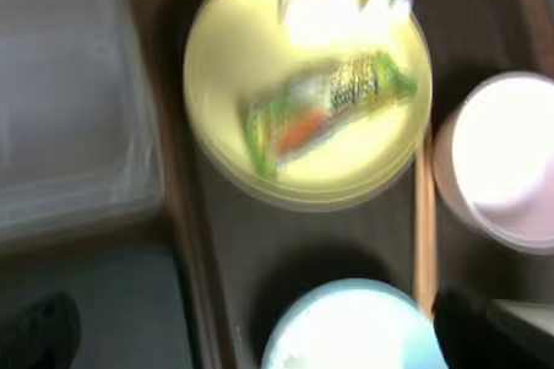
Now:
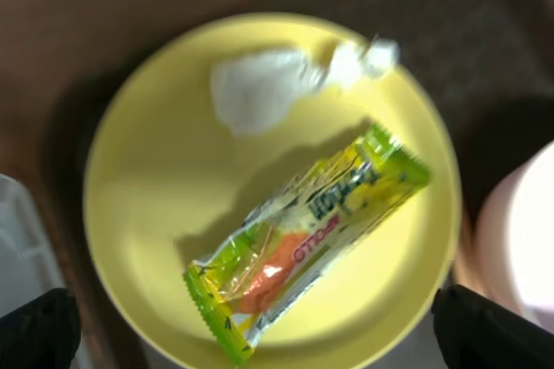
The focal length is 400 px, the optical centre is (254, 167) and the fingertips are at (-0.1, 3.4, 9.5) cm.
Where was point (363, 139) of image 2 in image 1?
[376, 61]
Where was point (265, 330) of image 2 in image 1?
[288, 165]
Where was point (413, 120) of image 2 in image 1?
[411, 56]
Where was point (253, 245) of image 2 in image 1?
[290, 111]
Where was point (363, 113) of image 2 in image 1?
[379, 45]
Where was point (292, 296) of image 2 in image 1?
[310, 148]
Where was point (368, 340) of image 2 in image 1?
[354, 187]
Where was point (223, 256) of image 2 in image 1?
[271, 111]
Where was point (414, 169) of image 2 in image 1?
[405, 89]
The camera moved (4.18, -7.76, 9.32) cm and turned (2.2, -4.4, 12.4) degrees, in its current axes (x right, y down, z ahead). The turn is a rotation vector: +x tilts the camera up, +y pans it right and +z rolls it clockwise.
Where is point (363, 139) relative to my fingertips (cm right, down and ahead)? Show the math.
Same point in image 1: (376, 61)
Lens distortion: small
Corrected for the turn = (376, 61) rotated by (-2.2, 4.4, -12.4) degrees = (384, 48)
Disparity in y = 48 - 139 = -91 px
Pixels from centre = 48 - 167 = -119 px
Depth = (focal length * move down - pixels from centre * move ahead) / disparity = (400 * (-7.76) - (-119) * 9.32) / (-91) = (-3104 - (-1109.08)) / (-91) = -1994.92 / (-91) = 21.9 cm
Right of the camera = (x - centre x) * depth / focal length = (363 - 254) * 21.9 / 400 = 6.0 cm
Down from the camera = (y - centre y) * depth / focal length = (139 - 167) * 21.9 / 400 = -1.5 cm
Offset = (right, down, depth) - fingertips = (6.0, -1.5, 21.9) - (-0.1, 3.4, 9.5) = (6.1, -4.9, 12.4) cm
Between the fingers? no
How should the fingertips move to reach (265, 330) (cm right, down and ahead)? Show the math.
Same point in image 1: (288, 165)
Lens distortion: small
Corrected for the turn = (288, 165) rotated by (-2.2, 4.4, -12.4) degrees = (319, 170)
Disparity in y = 170 - 330 = -160 px
Pixels from centre = 170 - 167 = 3 px
Depth = (focal length * move down - pixels from centre * move ahead) / disparity = (400 * (-7.76) - 3 * 9.32) / (-160) = (-3104 - 27.96) / (-160) = -3131.96 / (-160) = 19.6 cm
Right of the camera = (x - centre x) * depth / focal length = (265 - 254) * 19.6 / 400 = 0.5 cm
Down from the camera = (y - centre y) * depth / focal length = (330 - 167) * 19.6 / 400 = 8.0 cm
Offset = (right, down, depth) - fingertips = (0.5, 8.0, 19.6) - (-0.1, 3.4, 9.5) = (0.6, 4.6, 10.1) cm
Between the fingers? no
